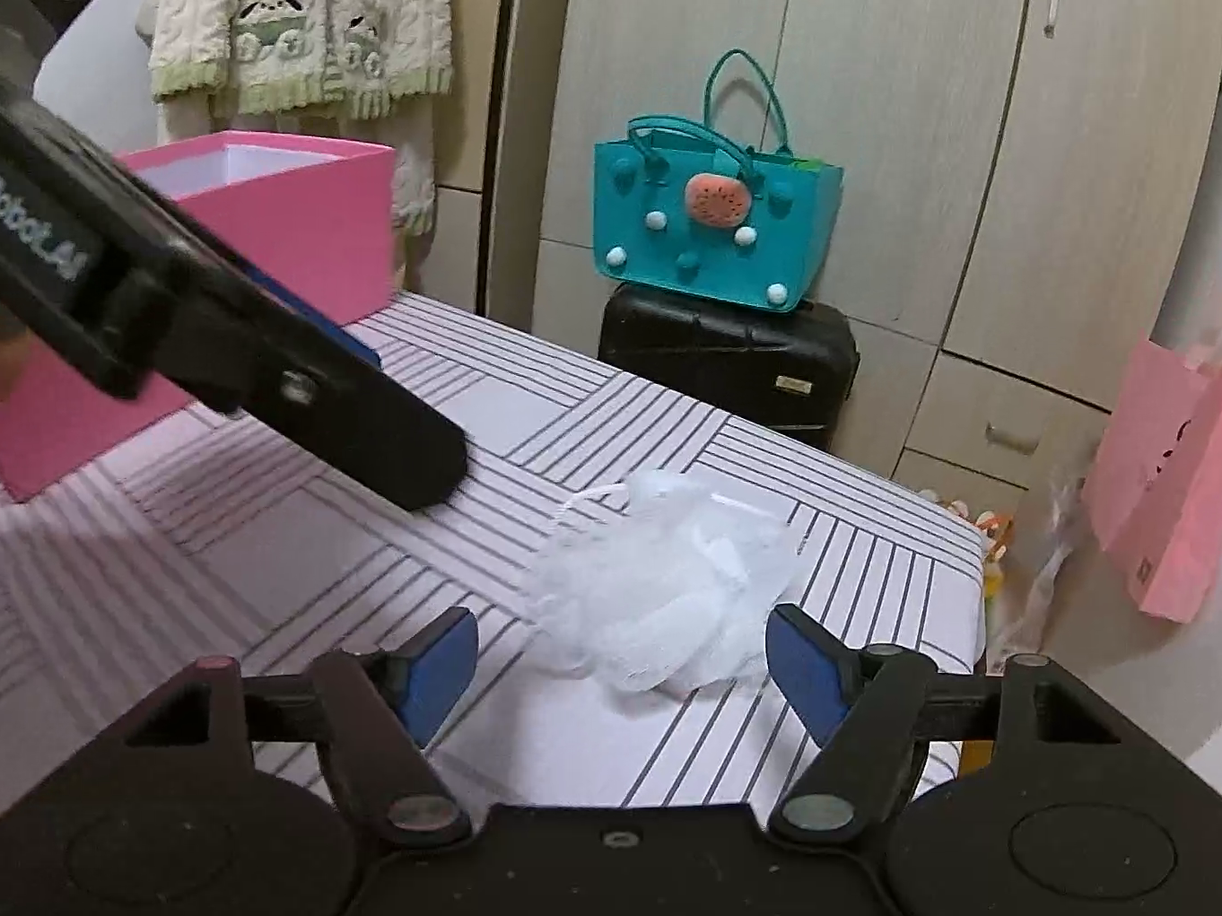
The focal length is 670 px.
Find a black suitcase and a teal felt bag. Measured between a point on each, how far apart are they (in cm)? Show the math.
Black suitcase: at (728, 364), depth ≈ 86.8 cm
Teal felt bag: at (715, 221), depth ≈ 79.0 cm
Difference across the image ≈ 17.3 cm
Depth difference = 86.8 - 79.0 = 7.8 cm
Straight-line distance = sqrt(difference across the image^2 + depth difference^2) = sqrt(17.3^2 + 7.8^2) = 19.0 cm
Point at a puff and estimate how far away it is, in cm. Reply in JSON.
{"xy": [661, 597], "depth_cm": 18.8}
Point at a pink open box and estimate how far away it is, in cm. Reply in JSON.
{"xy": [271, 243], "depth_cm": 30.9}
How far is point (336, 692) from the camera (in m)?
0.078
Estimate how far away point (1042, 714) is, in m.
0.073
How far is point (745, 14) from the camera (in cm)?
81.1
